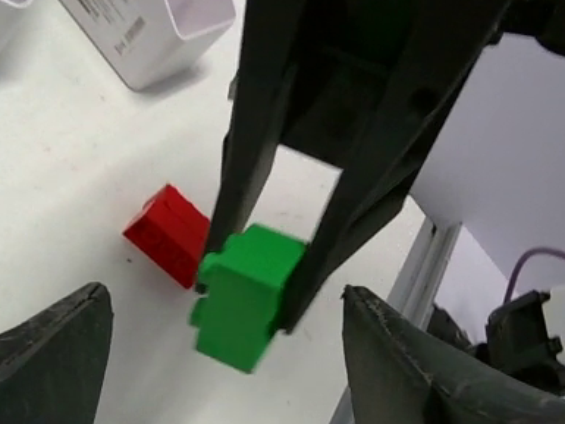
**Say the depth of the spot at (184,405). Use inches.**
14.7 inches

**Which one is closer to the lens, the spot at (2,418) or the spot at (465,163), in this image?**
The spot at (2,418)

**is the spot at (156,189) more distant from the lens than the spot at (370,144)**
Yep

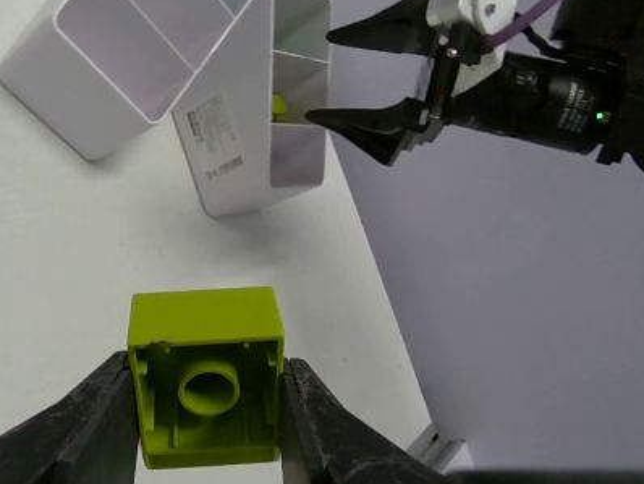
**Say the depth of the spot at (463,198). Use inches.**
31.6 inches

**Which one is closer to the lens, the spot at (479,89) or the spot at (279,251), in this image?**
The spot at (479,89)

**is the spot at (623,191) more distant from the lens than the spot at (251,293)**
Yep

